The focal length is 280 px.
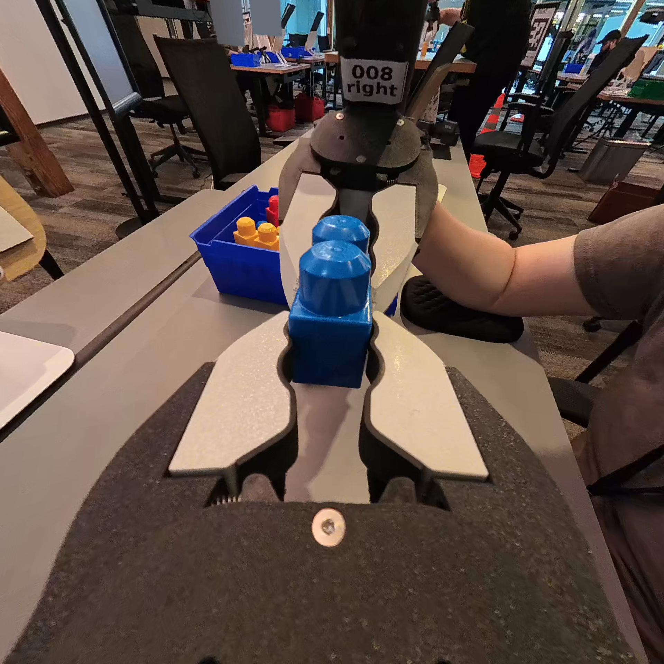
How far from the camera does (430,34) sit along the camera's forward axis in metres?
1.714

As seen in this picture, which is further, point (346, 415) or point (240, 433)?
point (346, 415)

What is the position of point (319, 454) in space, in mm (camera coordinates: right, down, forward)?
(-13, 126, 287)

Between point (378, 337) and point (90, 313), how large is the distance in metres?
0.476

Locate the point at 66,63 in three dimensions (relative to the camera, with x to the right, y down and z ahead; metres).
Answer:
(-1.196, -1.210, 1.256)

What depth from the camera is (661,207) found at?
0.281 meters

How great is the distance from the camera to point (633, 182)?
3174mm

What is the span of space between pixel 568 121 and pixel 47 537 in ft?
8.722

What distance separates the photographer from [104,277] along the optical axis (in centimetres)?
46.5

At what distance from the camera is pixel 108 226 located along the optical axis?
6.515 ft

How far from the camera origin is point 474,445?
69 millimetres

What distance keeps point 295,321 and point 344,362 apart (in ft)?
0.091

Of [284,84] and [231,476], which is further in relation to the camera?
[284,84]

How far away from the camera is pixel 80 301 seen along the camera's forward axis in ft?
1.386

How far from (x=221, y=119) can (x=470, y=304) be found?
52.20 inches

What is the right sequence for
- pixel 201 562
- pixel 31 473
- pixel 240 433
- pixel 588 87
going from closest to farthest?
pixel 201 562, pixel 240 433, pixel 31 473, pixel 588 87

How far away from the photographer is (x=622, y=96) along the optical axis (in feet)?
9.374

